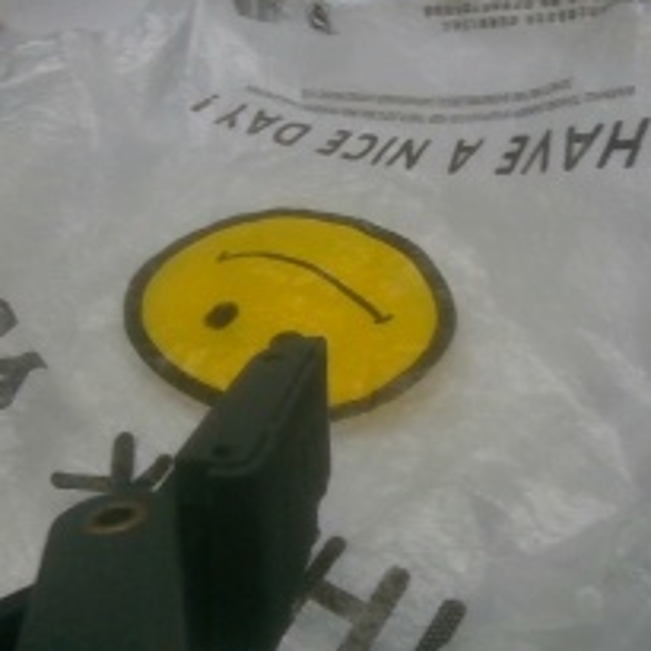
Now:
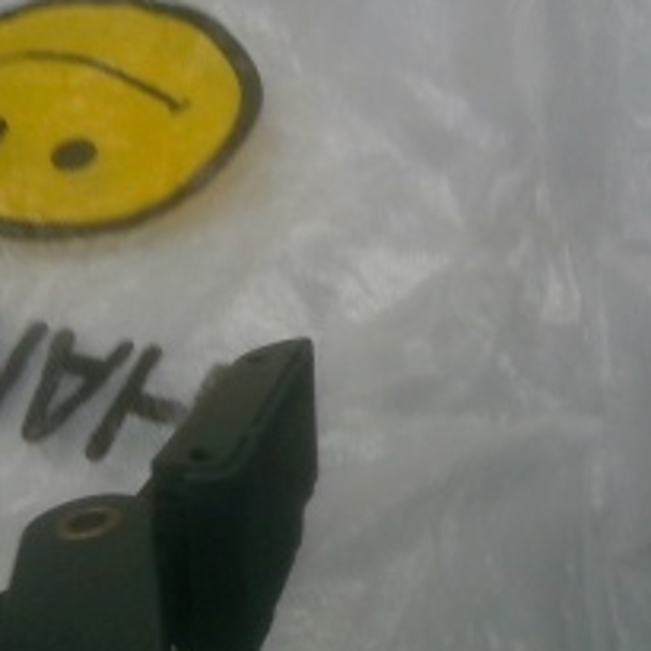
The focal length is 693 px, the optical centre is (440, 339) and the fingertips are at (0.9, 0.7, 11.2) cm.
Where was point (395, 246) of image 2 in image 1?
[566, 486]
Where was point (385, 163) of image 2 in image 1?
[561, 406]
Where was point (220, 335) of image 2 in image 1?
[401, 539]
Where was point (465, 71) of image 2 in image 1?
[640, 335]
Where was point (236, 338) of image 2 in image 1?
[415, 545]
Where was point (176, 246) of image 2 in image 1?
[368, 446]
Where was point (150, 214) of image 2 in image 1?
[348, 411]
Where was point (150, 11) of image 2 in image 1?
[368, 234]
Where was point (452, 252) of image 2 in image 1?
[620, 503]
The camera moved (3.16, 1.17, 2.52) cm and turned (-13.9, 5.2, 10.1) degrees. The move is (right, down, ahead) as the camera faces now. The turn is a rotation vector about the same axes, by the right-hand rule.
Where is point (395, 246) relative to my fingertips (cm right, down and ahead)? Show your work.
In image 1: (566, 486)
Lens distortion: small
Corrected for the turn = (566, 486) rotated by (13.9, -5.2, -10.1) degrees = (509, 298)
Parallax in x = 509 - 395 = 114 px
Pixels from centre = 509 - 440 = 69 px
Depth = (focal length × move right - pixels from centre × move ahead) / parallax = (693 × 3.16 - 69 × 2.52) / 114 = (2189.88 - 173.88) / 114 = 2016 / 114 = 17.7 cm
Right of the camera = (x - centre x) × depth / focal length = (395 - 440) × 17.7 / 693 = -1.1 cm
Down from the camera = (y - centre y) × depth / focal length = (246 - 339) × 17.7 / 693 = -2.4 cm
From the fingertips = (right, down, depth) - fingertips = (-1.1, -2.4, 17.7) - (0.9, 0.7, 11.2) = (-2.0, -3.1, 6.5) cm
Would the fingertips close on that exact spot? no
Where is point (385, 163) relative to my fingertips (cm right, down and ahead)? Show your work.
In image 1: (561, 406)
Lens distortion: small
Corrected for the turn = (561, 406) rotated by (13.9, -5.2, -10.1) degrees = (493, 221)
Parallax in x = 493 - 385 = 108 px
Pixels from centre = 493 - 440 = 53 px
Depth = (focal length × move right - pixels from centre × move ahead) / parallax = (693 × 3.16 - 53 × 2.52) / 108 = (2189.88 - 133.56) / 108 = 2056.32 / 108 = 19.0 cm
Right of the camera = (x - centre x) × depth / focal length = (385 - 440) × 19.0 / 693 = -1.5 cm
Down from the camera = (y - centre y) × depth / focal length = (163 - 339) × 19.0 / 693 = -4.8 cm
From the fingertips = (right, down, depth) - fingertips = (-1.5, -4.8, 19.0) - (0.9, 0.7, 11.2) = (-2.4, -5.5, 7.8) cm
Would the fingertips close on that exact spot? no
